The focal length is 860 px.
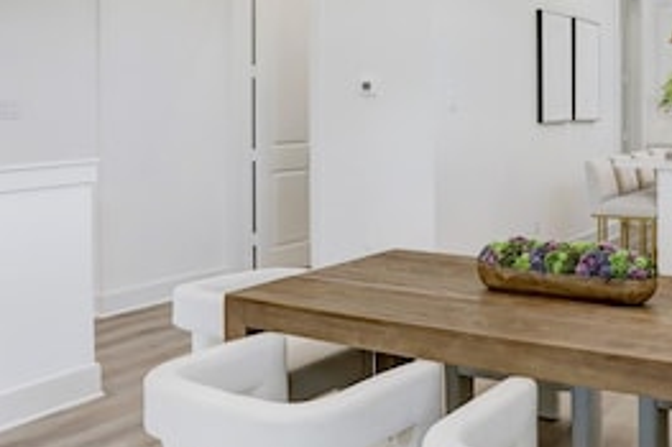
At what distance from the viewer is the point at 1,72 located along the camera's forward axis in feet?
15.6

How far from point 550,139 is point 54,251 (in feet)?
12.9

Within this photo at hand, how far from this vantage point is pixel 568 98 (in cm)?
664

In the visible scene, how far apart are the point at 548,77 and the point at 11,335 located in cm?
415

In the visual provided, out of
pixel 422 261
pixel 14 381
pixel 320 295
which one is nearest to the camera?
pixel 320 295

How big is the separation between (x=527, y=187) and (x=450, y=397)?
11.8 feet

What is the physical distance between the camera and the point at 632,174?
613cm

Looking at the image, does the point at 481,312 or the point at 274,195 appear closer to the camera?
the point at 481,312

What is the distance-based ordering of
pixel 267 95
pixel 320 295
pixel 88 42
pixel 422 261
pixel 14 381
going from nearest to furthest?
1. pixel 320 295
2. pixel 422 261
3. pixel 14 381
4. pixel 88 42
5. pixel 267 95

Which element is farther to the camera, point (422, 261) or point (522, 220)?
point (522, 220)

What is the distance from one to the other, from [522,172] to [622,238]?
94 cm

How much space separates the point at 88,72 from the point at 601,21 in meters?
4.36

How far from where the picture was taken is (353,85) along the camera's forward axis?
536 cm

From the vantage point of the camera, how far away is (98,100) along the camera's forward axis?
5174 millimetres

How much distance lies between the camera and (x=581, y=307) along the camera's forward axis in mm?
2186

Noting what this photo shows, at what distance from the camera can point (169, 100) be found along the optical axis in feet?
18.2

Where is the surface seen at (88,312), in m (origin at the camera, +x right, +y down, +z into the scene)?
(-1.00, 0.36, 3.90)

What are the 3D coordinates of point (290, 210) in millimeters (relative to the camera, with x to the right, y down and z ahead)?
(-303, -105, 6353)

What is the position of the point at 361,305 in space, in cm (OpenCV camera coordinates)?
(8, 21, 232)

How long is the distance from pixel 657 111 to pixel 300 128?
4.31 m

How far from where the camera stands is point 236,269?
19.7 feet

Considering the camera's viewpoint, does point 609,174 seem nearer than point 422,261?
No

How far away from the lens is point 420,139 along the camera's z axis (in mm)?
5145
